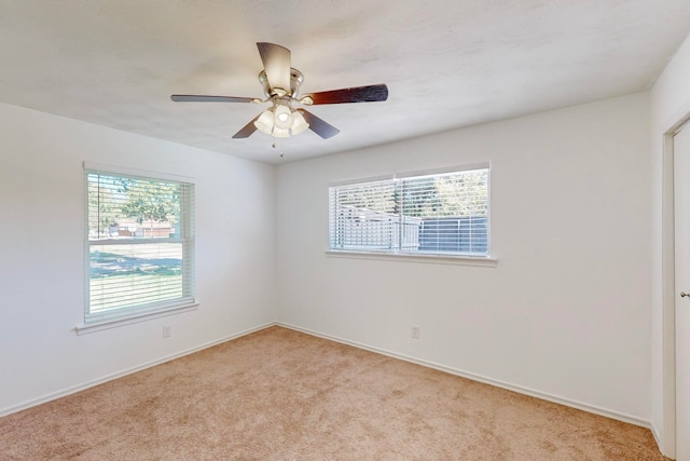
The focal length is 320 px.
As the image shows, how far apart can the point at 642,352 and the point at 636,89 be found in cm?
181

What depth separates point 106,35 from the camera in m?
1.54

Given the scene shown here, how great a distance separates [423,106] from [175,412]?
298 cm

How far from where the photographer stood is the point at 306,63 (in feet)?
5.84

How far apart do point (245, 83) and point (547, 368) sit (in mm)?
3095

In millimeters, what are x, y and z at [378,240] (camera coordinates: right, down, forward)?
(389, 111, 3650)

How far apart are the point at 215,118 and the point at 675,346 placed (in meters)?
3.53

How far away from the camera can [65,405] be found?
8.24ft

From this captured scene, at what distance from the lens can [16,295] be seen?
2.46 metres

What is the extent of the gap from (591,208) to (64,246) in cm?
423

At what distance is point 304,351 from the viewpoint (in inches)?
142

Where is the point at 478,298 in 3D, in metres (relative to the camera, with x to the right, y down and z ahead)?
(1.21, 0.62, 2.90)

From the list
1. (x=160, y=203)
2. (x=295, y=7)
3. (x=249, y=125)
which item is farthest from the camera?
(x=160, y=203)

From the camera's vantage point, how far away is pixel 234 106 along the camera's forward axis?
2.42m

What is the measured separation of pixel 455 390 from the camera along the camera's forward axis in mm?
2727

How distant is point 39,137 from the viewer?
2.54m

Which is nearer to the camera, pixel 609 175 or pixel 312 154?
pixel 609 175

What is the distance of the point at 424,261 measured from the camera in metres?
3.23

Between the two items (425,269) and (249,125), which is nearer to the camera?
(249,125)

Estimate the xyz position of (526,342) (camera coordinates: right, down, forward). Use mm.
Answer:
(1516, 935, 2660)

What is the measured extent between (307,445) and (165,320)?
7.20 ft

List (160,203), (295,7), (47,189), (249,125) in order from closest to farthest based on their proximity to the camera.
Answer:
(295,7), (249,125), (47,189), (160,203)
